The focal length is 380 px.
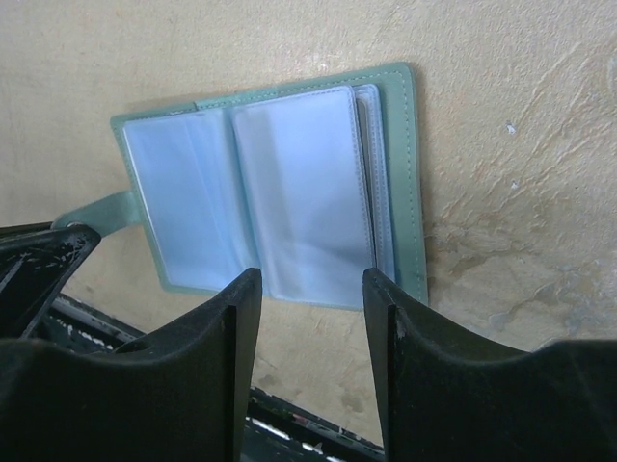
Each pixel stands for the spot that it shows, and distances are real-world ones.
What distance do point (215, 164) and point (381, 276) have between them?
0.098 metres

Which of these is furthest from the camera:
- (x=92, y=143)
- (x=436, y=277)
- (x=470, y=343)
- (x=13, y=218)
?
(x=13, y=218)

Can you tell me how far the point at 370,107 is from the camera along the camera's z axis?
5.57 inches

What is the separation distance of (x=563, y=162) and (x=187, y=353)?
12.7 cm

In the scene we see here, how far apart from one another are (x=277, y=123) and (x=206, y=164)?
0.046 m

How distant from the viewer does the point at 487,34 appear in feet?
0.395

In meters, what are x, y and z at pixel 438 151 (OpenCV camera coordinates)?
(0.046, -0.031, 0.140)

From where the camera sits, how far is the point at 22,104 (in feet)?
0.816

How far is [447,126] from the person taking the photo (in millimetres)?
136

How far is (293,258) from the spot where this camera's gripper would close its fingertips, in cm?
3.1

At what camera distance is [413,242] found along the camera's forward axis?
0.155 meters

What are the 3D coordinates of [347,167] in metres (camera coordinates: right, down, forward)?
(0.013, -0.027, 0.151)

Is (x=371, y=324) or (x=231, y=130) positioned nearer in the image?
(x=371, y=324)

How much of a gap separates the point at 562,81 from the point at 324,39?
8.3 cm

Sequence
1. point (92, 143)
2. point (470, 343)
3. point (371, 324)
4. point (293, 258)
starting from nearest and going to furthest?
point (470, 343) → point (371, 324) → point (293, 258) → point (92, 143)

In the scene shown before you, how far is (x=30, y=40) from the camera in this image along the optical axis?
22.2 centimetres

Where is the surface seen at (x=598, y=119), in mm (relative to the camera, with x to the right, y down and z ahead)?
(87, -36, 115)

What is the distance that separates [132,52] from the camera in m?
0.190

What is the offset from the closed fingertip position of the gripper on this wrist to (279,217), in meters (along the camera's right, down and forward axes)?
(-0.015, -0.025, 0.024)

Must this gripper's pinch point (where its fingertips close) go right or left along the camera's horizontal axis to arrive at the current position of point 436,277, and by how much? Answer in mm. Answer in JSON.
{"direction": "right", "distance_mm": 52}

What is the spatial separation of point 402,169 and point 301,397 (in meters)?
0.152

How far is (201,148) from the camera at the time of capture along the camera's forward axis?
18.0 centimetres

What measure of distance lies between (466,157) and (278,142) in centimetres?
7.5

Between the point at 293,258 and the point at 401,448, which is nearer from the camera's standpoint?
the point at 401,448

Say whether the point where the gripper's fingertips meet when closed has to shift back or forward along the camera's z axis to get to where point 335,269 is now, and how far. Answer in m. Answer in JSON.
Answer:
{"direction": "forward", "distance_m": 0.022}

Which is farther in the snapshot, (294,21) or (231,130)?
(231,130)

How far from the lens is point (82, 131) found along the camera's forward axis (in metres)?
0.230
